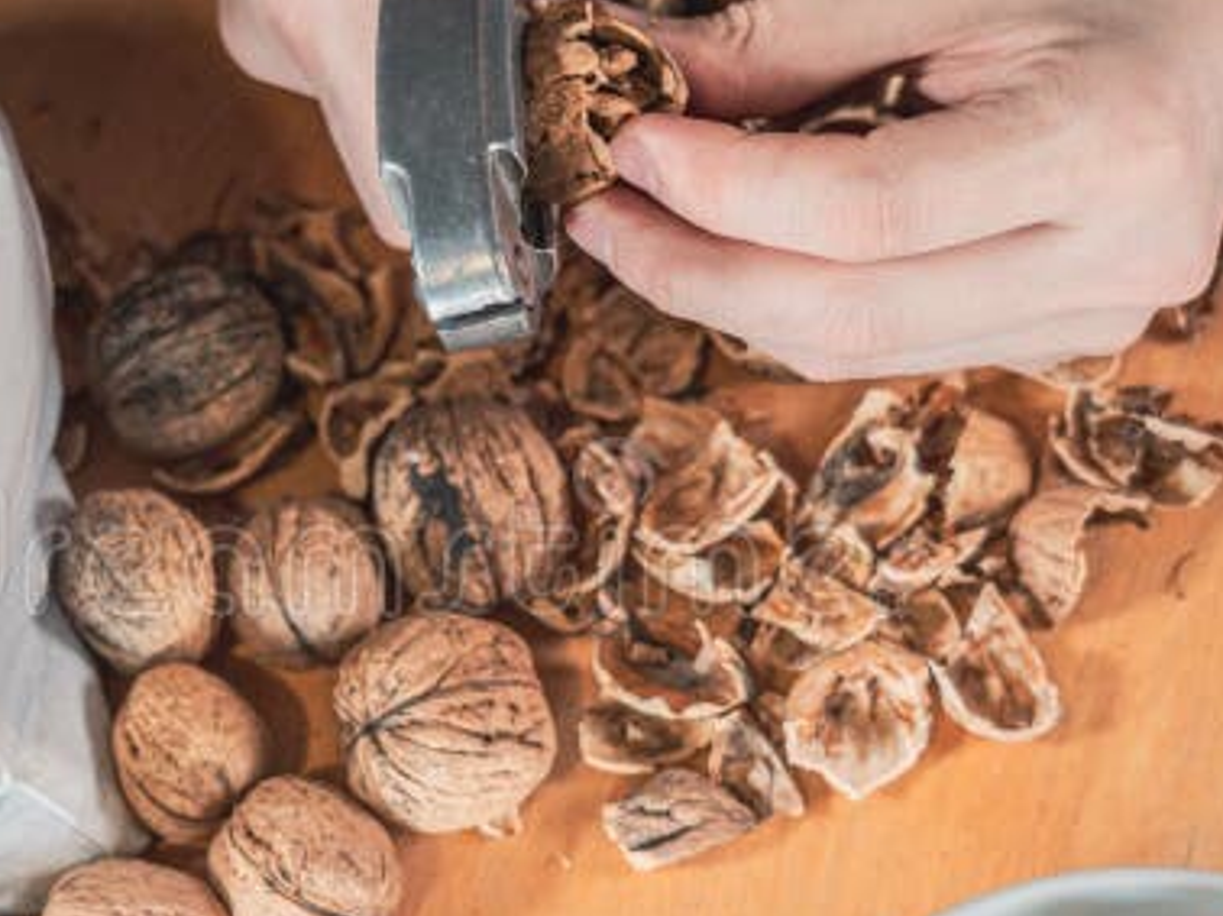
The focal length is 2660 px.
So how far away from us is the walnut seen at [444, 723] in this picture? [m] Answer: 0.440 m
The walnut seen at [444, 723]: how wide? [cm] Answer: 3.6 cm
